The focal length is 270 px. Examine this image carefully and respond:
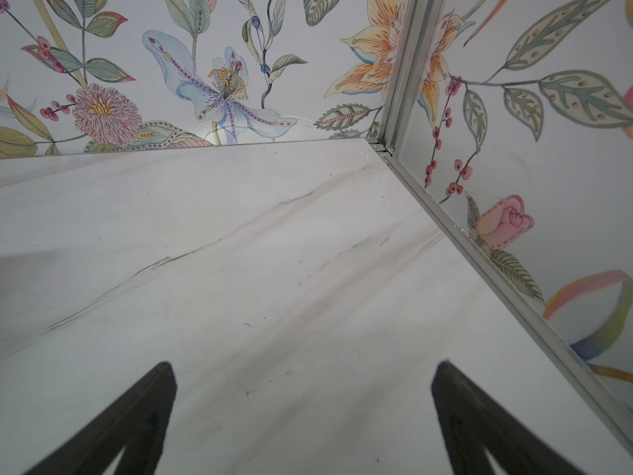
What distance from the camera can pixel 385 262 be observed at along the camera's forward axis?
10.40 inches

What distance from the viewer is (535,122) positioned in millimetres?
274

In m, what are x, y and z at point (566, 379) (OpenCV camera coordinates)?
(0.175, 0.092, 0.202)

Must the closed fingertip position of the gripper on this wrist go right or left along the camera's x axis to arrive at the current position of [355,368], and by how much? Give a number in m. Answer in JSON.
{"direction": "right", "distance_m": 0.034}

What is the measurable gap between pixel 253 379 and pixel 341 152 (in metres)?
0.327

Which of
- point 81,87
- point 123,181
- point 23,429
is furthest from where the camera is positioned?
point 81,87

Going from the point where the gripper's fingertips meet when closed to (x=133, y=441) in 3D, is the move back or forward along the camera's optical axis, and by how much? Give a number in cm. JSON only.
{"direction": "back", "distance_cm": 2.1}

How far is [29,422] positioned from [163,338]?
3.02 inches

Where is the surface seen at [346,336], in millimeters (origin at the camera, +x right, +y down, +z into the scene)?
(22, 70, 209)

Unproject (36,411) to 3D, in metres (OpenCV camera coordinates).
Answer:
(-0.170, 0.098, 0.155)

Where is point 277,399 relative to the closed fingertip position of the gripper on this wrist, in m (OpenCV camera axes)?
(-0.019, 0.051, 0.078)

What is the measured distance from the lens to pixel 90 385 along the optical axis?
6.59 inches

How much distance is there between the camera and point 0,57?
31.0cm

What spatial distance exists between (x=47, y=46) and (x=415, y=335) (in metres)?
0.539

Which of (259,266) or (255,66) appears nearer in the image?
(259,266)

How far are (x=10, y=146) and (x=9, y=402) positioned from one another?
16.10 inches

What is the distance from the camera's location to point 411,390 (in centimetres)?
18.7

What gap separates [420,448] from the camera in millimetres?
166

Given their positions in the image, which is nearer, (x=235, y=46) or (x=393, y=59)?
(x=235, y=46)

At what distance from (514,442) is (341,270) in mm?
189

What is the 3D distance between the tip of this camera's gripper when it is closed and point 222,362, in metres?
0.114

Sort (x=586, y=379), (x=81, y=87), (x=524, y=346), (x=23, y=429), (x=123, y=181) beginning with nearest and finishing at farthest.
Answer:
(x=23, y=429), (x=524, y=346), (x=586, y=379), (x=123, y=181), (x=81, y=87)

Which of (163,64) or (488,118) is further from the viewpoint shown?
(163,64)

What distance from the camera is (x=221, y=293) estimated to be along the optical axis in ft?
0.732

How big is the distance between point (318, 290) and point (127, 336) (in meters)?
0.149

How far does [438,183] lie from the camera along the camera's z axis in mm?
418

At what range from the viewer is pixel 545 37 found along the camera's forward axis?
0.841ft
